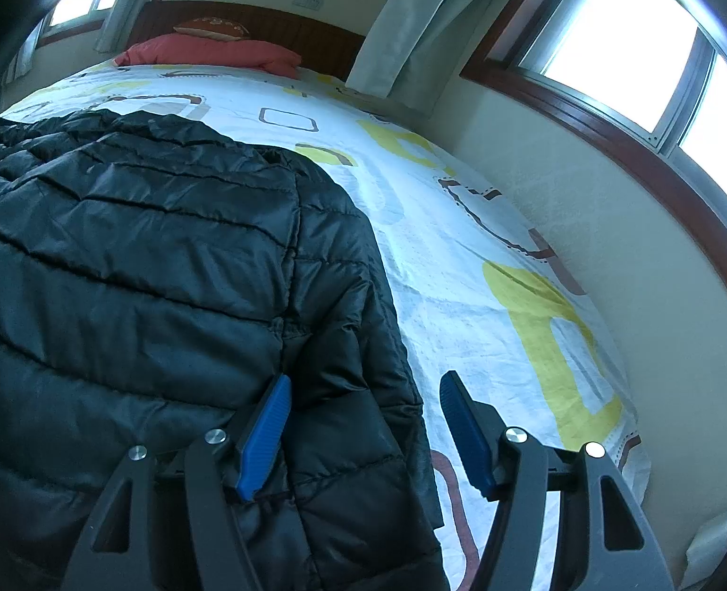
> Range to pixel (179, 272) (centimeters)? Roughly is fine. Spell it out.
eleven centimetres
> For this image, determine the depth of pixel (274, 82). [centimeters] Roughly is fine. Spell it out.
seventy-one centimetres
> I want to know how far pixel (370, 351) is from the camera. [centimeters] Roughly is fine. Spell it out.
thirteen centimetres
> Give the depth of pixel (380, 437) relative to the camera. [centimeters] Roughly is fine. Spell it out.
ten centimetres
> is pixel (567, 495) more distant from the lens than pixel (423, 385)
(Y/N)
N
